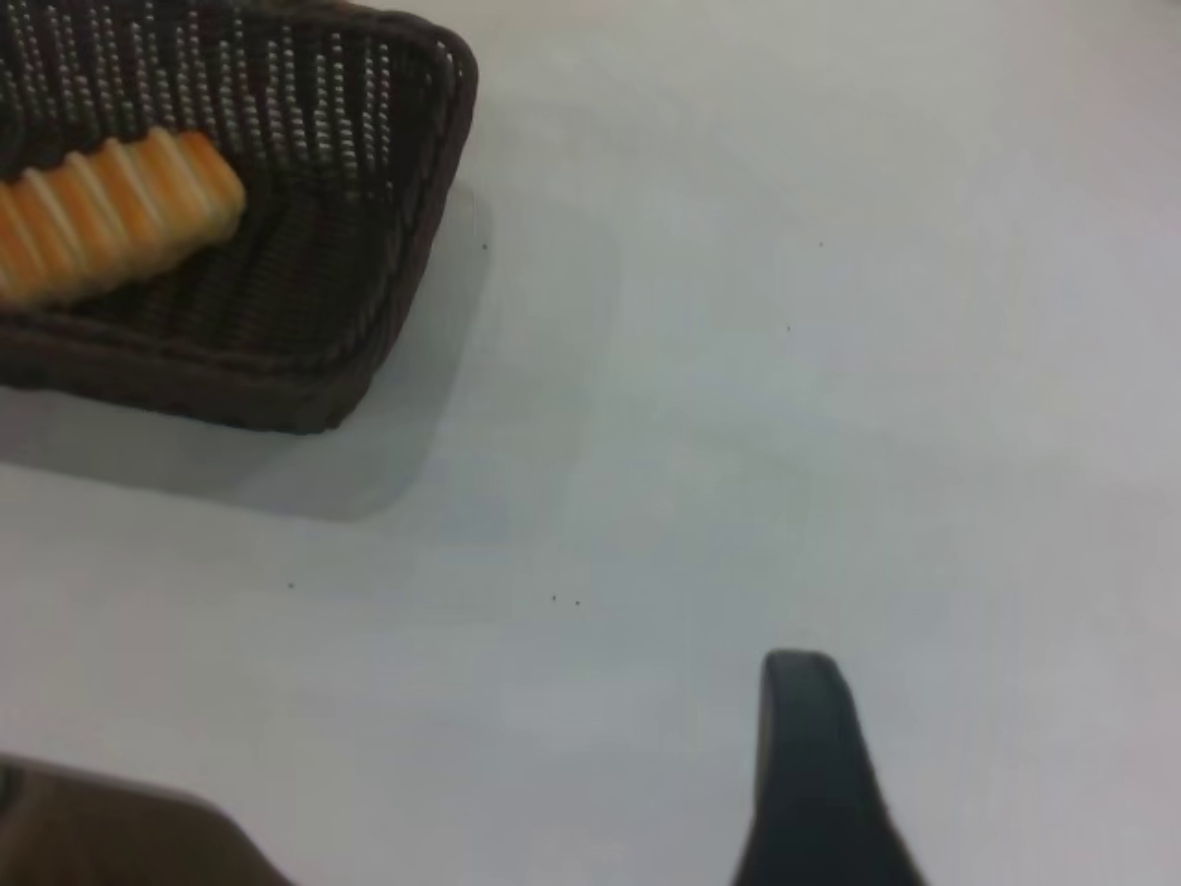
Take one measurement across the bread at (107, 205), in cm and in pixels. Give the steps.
Actual size ~ 5.6 cm
Edge pixels: (90, 153), (132, 279)
Size in the image = sqrt((132 - 90)**2 + (279 - 153)**2) = 133 px
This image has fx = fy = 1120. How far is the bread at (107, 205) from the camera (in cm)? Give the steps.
Distance = focal length * actual size / size in the image = 1120 * 5.6 / 133 = 47.2 cm
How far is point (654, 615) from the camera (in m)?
0.457
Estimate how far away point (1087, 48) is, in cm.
65.3
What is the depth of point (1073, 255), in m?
0.572
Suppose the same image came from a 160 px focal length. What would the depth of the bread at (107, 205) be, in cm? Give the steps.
Distance = focal length * actual size / size in the image = 160 * 5.6 / 133 = 6.7 cm
